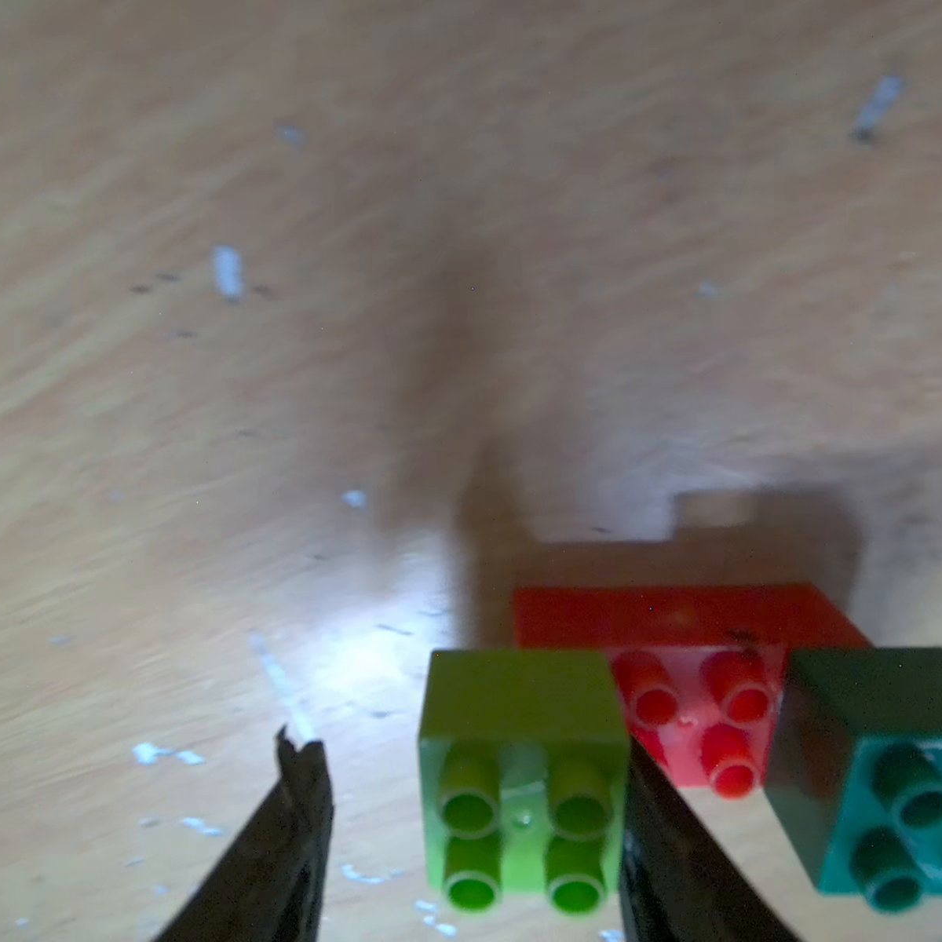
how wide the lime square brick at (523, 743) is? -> 30 millimeters
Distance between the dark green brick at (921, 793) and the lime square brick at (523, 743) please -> 59 millimeters
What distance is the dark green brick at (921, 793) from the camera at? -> 78 millimeters
